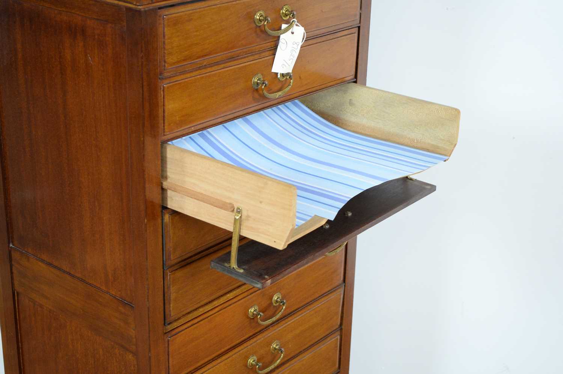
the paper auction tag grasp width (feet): 0.1
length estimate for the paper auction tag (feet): 0.2
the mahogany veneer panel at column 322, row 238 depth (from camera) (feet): 5.7
